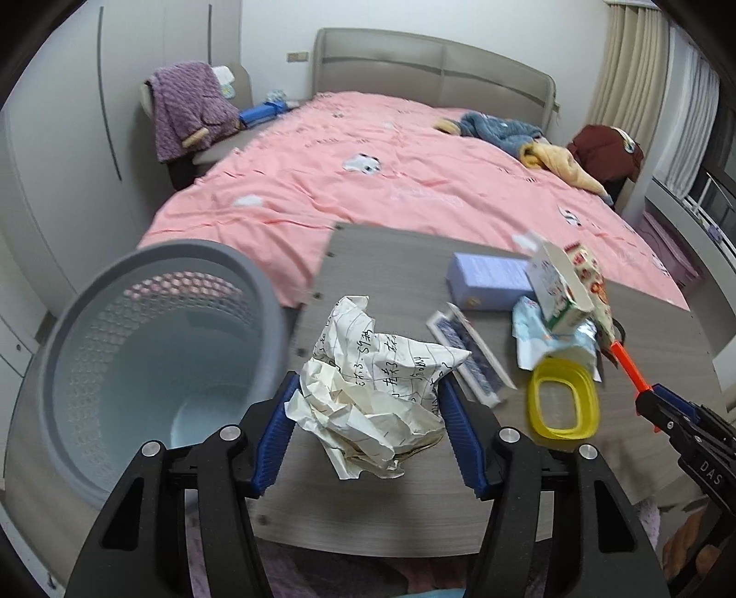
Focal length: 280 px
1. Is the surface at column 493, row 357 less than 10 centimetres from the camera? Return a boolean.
False
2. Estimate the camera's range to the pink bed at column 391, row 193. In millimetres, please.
531
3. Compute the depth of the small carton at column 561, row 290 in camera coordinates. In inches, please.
7.3
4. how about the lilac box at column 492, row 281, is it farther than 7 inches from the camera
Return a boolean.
True
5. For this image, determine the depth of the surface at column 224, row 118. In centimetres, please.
95.9
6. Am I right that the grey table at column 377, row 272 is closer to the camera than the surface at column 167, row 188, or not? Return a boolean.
True
